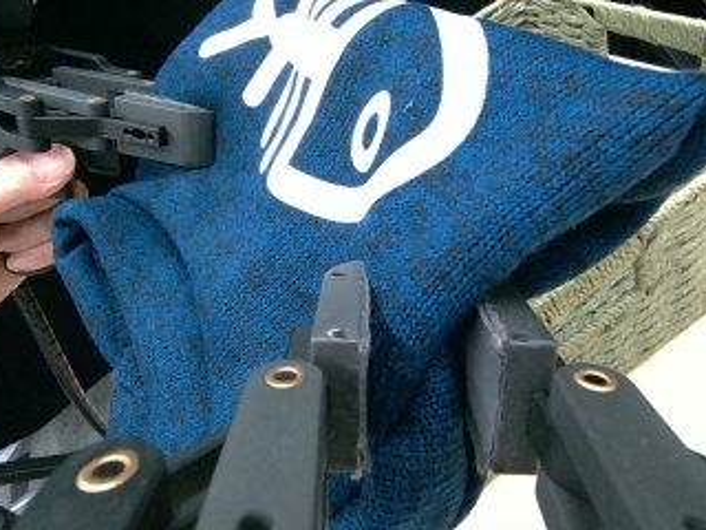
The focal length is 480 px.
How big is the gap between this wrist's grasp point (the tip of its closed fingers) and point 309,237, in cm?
3.1

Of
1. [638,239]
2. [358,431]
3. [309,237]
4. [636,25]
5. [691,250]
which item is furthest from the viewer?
[636,25]

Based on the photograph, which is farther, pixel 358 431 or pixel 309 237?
pixel 309 237

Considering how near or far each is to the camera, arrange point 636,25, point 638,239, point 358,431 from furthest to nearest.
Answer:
point 636,25
point 638,239
point 358,431

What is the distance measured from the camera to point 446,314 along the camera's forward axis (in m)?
0.082

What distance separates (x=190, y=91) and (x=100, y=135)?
0.040 meters

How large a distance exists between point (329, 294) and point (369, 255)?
0.67 inches

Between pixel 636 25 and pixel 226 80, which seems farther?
pixel 636 25

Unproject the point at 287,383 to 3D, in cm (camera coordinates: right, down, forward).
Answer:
(-0.9, 1.6, 6.5)

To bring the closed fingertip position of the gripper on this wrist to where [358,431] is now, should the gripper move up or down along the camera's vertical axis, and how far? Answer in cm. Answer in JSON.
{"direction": "down", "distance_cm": 1.9}

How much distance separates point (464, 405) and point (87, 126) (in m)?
0.178

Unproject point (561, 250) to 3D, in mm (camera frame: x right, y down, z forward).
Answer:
(41, -3, 93)

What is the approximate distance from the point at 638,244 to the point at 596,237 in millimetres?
150

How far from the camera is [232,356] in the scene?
0.139 meters

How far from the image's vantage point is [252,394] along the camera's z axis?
0.200ft

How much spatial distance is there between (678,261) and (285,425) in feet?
0.847

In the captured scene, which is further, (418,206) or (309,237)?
(309,237)

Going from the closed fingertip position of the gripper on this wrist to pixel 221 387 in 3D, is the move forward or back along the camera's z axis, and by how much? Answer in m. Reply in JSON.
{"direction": "forward", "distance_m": 0.028}

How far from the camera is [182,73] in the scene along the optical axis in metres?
0.204

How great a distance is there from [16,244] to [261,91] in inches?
5.56

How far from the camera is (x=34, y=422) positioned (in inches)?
47.13

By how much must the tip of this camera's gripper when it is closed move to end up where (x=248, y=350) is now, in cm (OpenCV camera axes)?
(-4.0, 1.7, 2.1)

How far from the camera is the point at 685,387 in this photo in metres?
0.272

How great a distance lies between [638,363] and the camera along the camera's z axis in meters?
0.287

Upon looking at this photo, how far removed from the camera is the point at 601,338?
249 mm

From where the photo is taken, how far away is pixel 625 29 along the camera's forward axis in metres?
0.338

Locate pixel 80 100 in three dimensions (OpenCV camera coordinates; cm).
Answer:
(-10.5, -6.3, 18.5)
